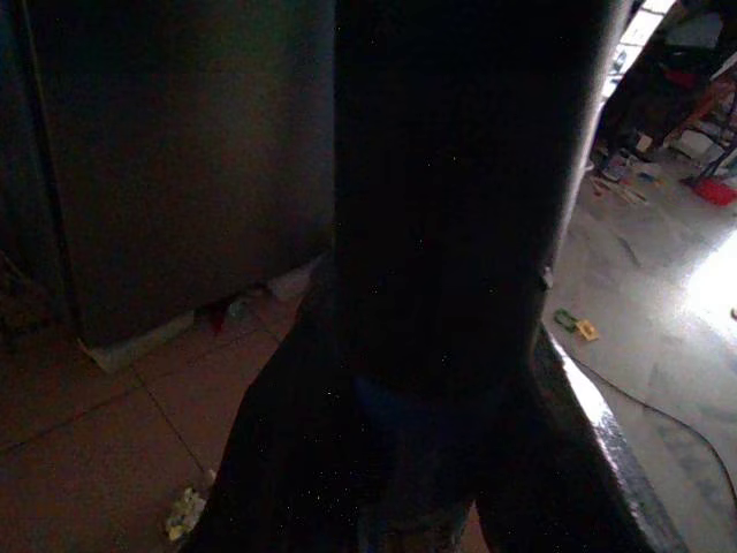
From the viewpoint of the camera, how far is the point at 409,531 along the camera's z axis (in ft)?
0.25

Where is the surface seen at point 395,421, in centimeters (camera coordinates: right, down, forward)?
(0.4, 2.0, 6.2)

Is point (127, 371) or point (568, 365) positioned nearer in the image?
point (568, 365)

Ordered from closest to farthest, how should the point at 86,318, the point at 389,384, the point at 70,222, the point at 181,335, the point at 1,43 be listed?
the point at 389,384
the point at 1,43
the point at 70,222
the point at 86,318
the point at 181,335

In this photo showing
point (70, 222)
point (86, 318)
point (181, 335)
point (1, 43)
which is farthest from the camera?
point (181, 335)

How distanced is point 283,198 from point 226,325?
326mm

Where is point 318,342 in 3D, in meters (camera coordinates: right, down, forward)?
(-0.007, 0.010, 0.064)

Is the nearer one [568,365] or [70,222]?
[568,365]

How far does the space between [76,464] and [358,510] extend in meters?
0.90

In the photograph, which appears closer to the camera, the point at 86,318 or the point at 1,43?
the point at 1,43

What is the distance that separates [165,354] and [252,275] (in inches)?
9.42

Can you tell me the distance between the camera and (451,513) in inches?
3.01

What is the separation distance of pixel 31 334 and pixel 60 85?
1.808ft

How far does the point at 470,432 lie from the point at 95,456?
913mm

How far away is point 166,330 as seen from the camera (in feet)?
3.12

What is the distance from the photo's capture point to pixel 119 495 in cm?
75.5

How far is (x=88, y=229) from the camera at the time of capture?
2.187 ft

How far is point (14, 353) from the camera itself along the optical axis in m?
0.87

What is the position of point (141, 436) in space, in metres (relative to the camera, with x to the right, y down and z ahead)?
(-0.407, 0.291, 0.829)

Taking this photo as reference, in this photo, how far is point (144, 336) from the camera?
2.994 feet

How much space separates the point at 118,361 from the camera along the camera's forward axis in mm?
889

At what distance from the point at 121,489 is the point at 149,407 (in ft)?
0.48

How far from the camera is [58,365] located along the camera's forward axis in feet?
2.87
